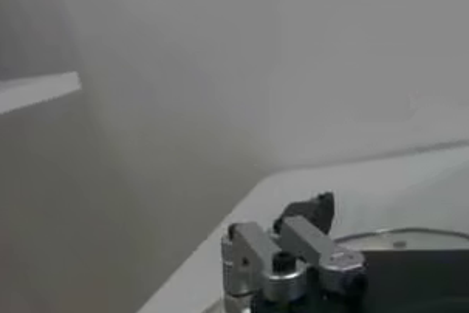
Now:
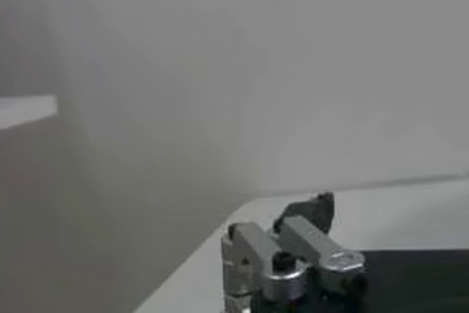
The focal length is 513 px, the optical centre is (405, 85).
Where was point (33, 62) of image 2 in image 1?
[50, 45]
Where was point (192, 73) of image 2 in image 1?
[207, 49]
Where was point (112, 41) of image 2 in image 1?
[126, 20]
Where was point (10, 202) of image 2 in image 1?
[35, 184]
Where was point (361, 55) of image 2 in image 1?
[375, 23]
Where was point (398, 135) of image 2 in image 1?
[414, 103]
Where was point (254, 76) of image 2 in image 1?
[269, 50]
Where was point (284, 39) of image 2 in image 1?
[297, 11]
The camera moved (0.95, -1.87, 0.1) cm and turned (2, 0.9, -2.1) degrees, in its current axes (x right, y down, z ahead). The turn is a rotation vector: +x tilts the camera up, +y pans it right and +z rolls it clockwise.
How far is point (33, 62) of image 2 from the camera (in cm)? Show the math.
Same point in image 1: (50, 45)
Lens distortion: too large to triangulate
Depth by eye ≈ 72.7 cm
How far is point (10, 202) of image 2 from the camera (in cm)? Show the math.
Same point in image 1: (35, 184)
Lens distortion: too large to triangulate
Depth by eye ≈ 78.2 cm
